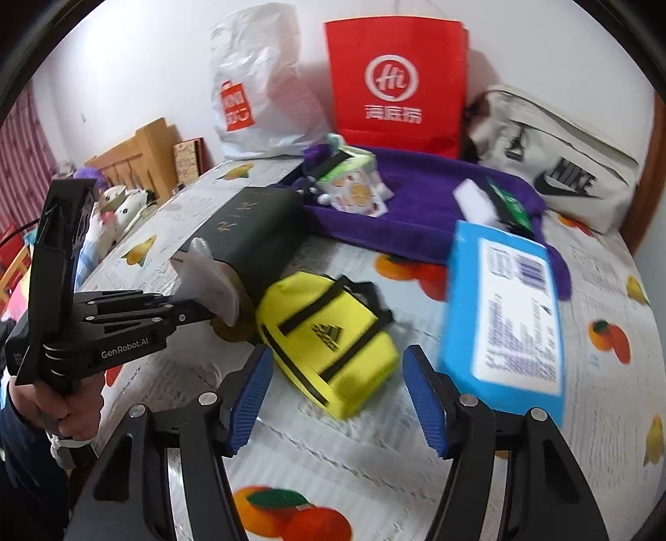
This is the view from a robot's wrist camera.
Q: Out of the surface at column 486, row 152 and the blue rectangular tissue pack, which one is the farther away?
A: the surface at column 486, row 152
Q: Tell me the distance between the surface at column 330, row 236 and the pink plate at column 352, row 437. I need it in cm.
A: No pink plate in view, so I can't say.
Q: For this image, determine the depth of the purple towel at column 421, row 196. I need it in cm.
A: 32.4 centimeters
